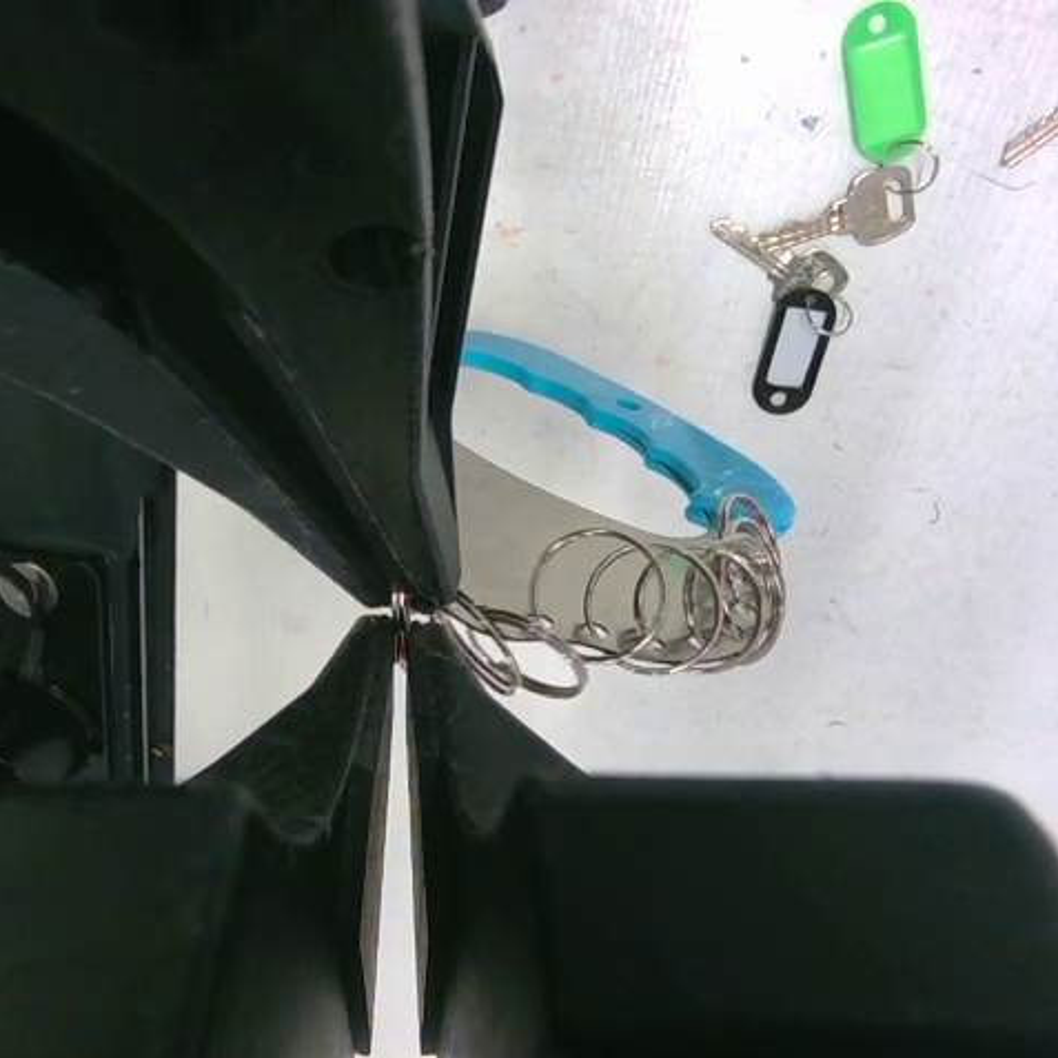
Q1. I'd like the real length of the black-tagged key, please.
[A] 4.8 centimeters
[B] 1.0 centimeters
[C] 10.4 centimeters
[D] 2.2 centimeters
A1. A

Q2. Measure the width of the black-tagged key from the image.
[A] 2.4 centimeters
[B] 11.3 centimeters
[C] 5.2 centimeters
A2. A

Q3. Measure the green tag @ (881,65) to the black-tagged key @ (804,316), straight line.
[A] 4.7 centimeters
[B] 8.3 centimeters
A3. B

